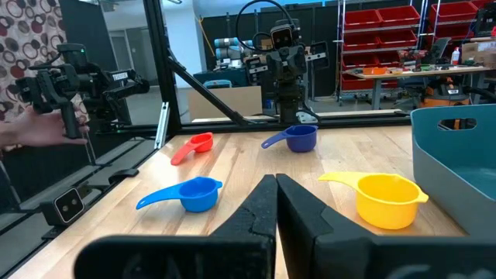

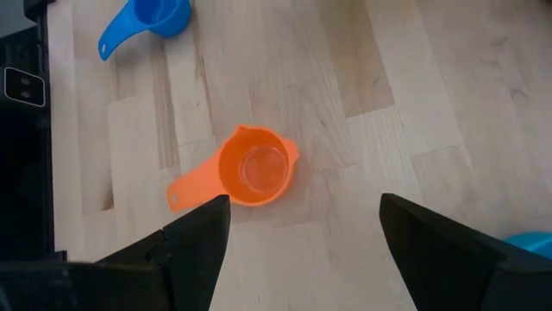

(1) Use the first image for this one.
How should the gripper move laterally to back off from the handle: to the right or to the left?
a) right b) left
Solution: a) right
